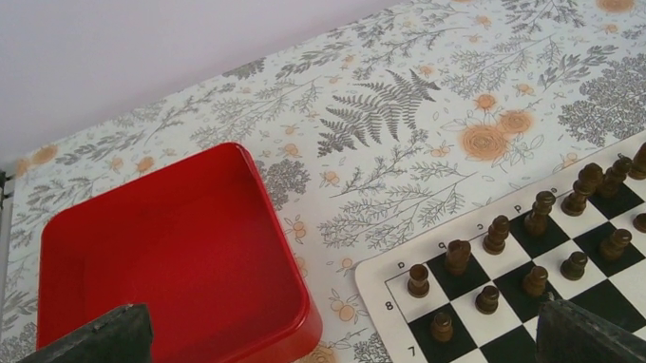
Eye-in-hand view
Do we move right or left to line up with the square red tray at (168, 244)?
left
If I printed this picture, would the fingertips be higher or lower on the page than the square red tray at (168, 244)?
lower
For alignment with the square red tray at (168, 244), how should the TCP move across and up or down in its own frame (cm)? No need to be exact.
left by 16 cm, then down by 14 cm
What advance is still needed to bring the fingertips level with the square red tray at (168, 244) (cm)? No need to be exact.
24 cm
